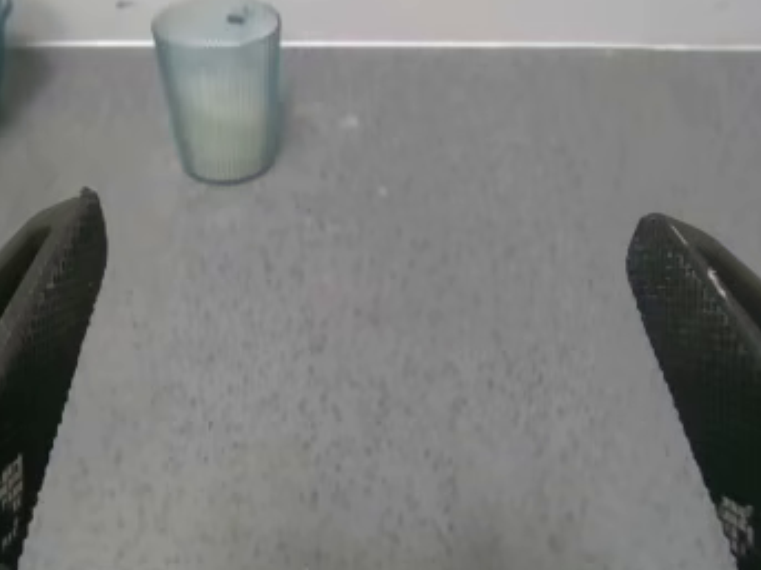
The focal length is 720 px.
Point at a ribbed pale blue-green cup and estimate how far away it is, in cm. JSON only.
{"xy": [234, 138], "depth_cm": 49.2}
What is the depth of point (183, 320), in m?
0.423
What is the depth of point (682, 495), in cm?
34.0
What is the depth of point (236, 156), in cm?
50.3
